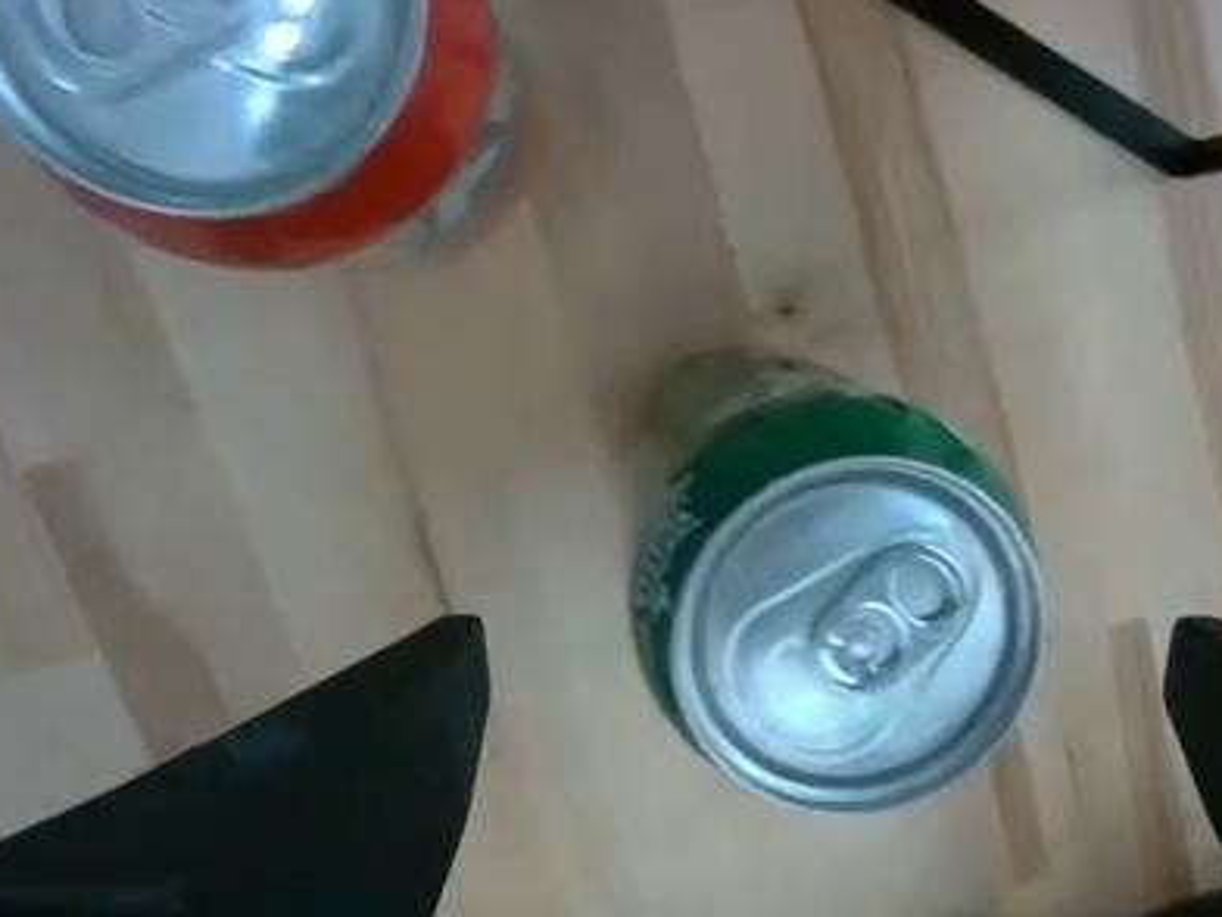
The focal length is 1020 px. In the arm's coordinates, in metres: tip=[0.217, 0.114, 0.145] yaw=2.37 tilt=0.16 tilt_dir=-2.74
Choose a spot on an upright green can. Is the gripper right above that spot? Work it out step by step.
Upright green can: pixel (840, 622)
Where the gripper would land: (819, 577)
Offset right in the picture ≈ 0.003 m
Offset up in the picture ≈ -0.007 m
Picture right, in the arm's axes = (cos(yaw), sin(yaw)) = (cos(2.37), sin(2.37)) = (-0.717, 0.697)
Picture up, in the arm's axes = (-sin(yaw), cos(yaw)) = (-0.697, -0.717)
Move = offset right × picture right + offset up × picture up = 0.003 × (-0.717, 0.697) + (-0.007) × (-0.697, -0.717) = (0.003, 0.007) m
Goal = tip + move = (0.217, 0.114) + (0.003, 0.007) = (0.220, 0.121) m
Distance to move = √(0.003² + 0.007²) = 0.008 m
Lined up (within 0.02 m)? 0.008 < 0.02, so yes
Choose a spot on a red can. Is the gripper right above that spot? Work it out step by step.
Red can: pixel (235, 85)
Where the gripper would land: (819, 577)
Offset right in the picture ≈ -0.072 m
Offset up in the picture ≈ 0.063 m
Picture right, in the arm's axes = (cos(yaw), sin(yaw)) = (cos(2.37), sin(2.37)) = (-0.717, 0.697)
Picture up, in the arm's axes = (-sin(yaw), cos(yaw)) = (-0.697, -0.717)
Move = offset right × picture right + offset up × picture up = -0.072 × (-0.717, 0.697) + 0.063 × (-0.697, -0.717) = (0.008, -0.095) m
Goal = tip + move = (0.217, 0.114) + (0.008, -0.095) = (0.225, 0.019) m
Distance to move = √(0.008² + (-0.095)²) = 0.095 m
Lined up (within 0.02 m)? 0.095 ≥ 0.02, so no
